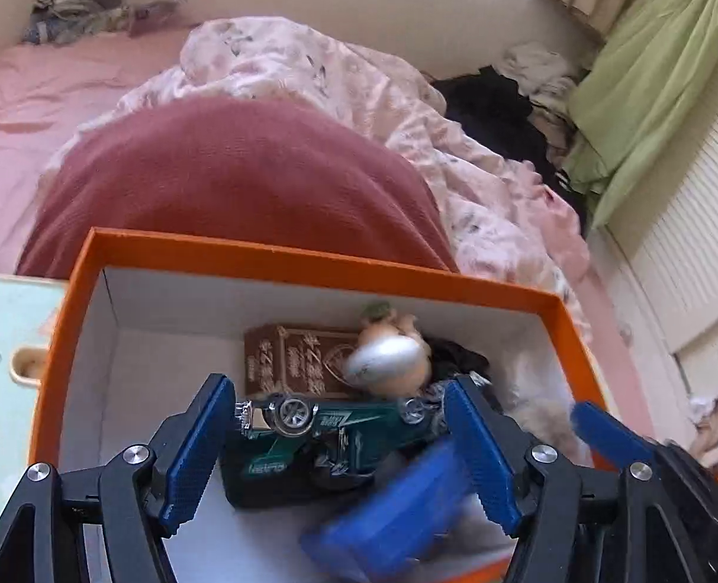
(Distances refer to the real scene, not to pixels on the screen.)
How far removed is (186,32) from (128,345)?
1114mm

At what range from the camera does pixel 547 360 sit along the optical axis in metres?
0.194

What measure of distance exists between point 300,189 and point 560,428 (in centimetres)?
18.8

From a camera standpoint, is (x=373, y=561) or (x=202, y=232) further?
(x=202, y=232)

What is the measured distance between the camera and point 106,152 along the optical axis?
6.76 inches

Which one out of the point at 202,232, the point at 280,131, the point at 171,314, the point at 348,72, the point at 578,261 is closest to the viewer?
the point at 171,314

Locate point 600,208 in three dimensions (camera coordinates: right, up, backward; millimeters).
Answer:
(681, 229, -843)

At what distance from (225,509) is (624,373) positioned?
3.093 ft

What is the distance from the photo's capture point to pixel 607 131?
0.801 m

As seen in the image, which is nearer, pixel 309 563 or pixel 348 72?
pixel 309 563

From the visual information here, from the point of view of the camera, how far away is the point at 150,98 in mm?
412

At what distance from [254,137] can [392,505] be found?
203mm

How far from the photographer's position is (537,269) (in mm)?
458

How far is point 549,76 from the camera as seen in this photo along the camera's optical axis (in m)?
0.947

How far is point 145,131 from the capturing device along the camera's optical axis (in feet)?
0.603

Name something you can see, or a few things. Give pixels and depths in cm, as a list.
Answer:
- doll (387, 353): 13.9 cm
- orange box (233, 252): 12.7 cm
- green toy car (340, 418): 11.9 cm
- red pillow (233, 175): 18.3 cm
- blue case (387, 512): 9.1 cm
- brown carton (298, 358): 15.4 cm

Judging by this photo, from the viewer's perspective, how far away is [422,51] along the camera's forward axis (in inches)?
39.41

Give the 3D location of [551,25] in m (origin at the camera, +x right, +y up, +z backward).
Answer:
(0.689, 0.911, -0.882)
